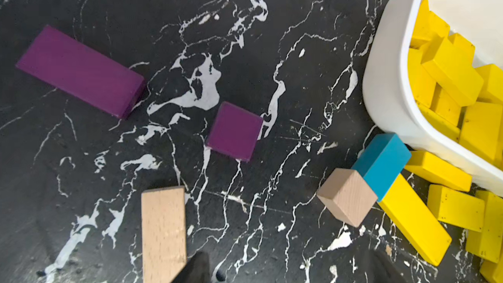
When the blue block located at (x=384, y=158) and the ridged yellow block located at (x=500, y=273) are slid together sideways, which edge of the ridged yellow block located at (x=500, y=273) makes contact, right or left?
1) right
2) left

2) left

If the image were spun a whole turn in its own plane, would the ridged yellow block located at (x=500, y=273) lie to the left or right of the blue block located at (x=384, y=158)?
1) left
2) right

2) right

